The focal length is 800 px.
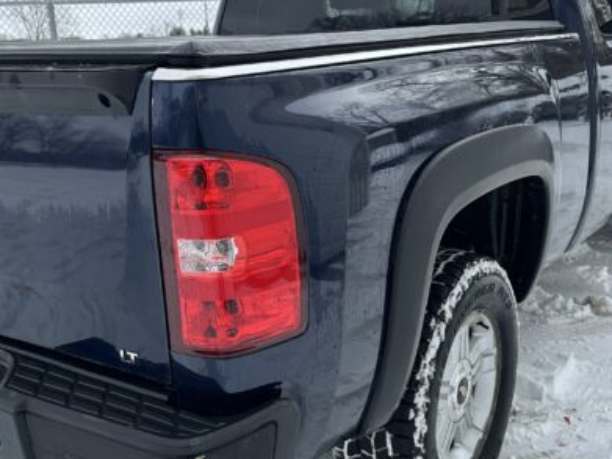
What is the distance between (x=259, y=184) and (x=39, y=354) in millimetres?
736

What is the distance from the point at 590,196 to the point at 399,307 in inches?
67.0

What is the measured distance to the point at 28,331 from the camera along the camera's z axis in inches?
74.7

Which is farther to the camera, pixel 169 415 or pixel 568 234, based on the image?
pixel 568 234

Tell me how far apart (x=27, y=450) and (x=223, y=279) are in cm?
63

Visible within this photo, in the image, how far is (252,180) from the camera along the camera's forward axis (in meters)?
1.58

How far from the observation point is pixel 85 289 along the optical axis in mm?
1741

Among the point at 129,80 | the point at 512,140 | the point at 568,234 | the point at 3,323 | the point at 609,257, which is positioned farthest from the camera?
the point at 609,257

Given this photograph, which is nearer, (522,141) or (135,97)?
(135,97)

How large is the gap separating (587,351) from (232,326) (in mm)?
2666

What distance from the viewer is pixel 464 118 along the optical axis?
2.20m

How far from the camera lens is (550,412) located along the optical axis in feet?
10.6

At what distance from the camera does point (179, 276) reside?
1590mm

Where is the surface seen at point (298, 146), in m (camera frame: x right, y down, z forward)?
(-0.02, -0.17, 1.65)

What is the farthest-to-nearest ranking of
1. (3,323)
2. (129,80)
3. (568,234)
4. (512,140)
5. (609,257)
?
(609,257), (568,234), (512,140), (3,323), (129,80)

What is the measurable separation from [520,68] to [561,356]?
5.45ft

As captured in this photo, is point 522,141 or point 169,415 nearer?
point 169,415

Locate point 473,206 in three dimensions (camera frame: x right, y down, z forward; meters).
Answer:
(0.55, -0.08, 2.71)

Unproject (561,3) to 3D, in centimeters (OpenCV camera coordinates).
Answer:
(99, -88, 321)

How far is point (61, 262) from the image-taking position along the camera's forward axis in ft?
5.78

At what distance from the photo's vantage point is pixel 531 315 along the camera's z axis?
14.1 ft

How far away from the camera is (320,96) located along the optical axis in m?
1.73

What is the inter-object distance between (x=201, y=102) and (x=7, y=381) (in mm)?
820
